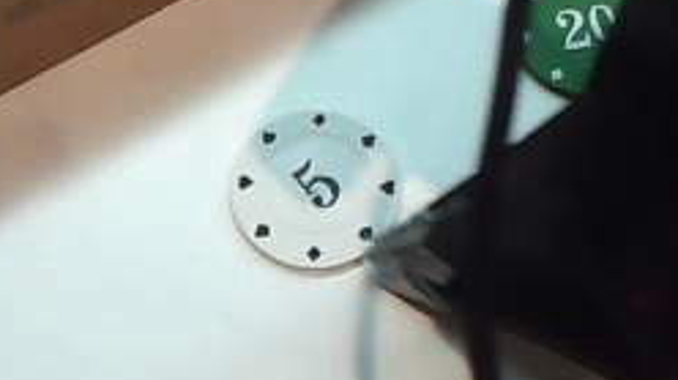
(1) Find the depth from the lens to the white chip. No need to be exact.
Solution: 28 cm
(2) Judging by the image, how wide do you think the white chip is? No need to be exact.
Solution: 4 cm
